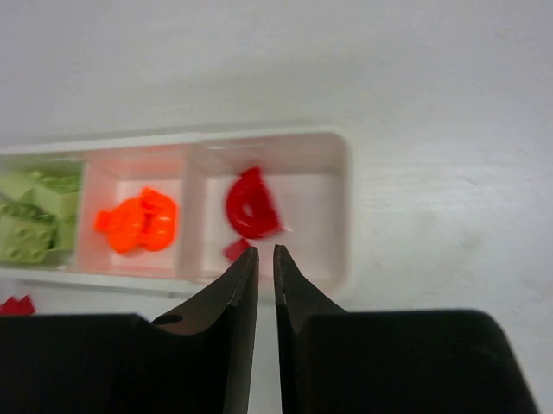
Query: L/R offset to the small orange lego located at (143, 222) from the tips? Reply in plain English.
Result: Relative to the jaws, the side-to-side position of the small orange lego located at (143, 222) is 9.7cm to the left.
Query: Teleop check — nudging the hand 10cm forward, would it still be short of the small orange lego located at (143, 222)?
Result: No
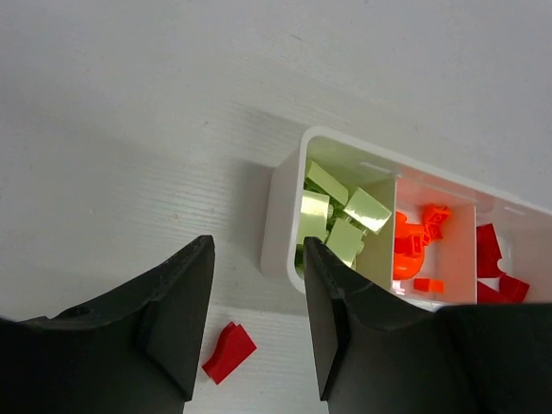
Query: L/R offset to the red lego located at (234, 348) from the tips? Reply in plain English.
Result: Relative to the jaws, the side-to-side position of the red lego located at (234, 348) is 2.0cm to the left.
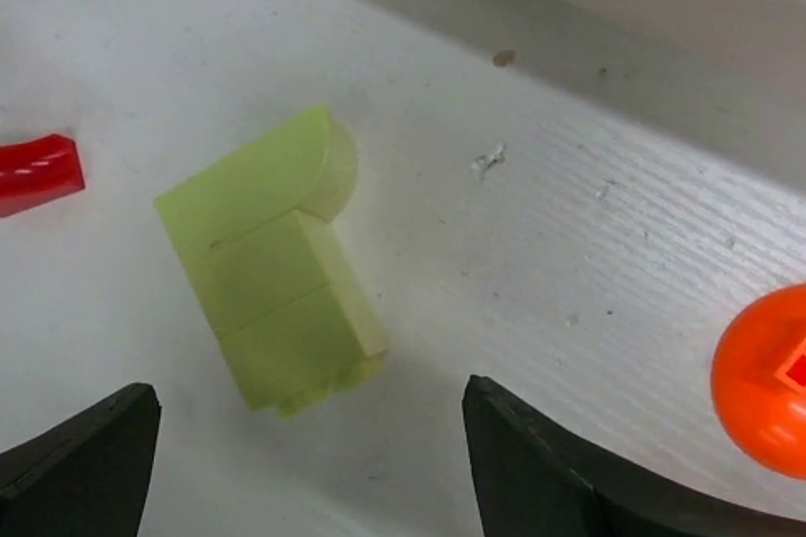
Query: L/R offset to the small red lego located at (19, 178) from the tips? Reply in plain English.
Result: Relative to the jaws, the side-to-side position of the small red lego located at (19, 178) is 8.6cm to the left.
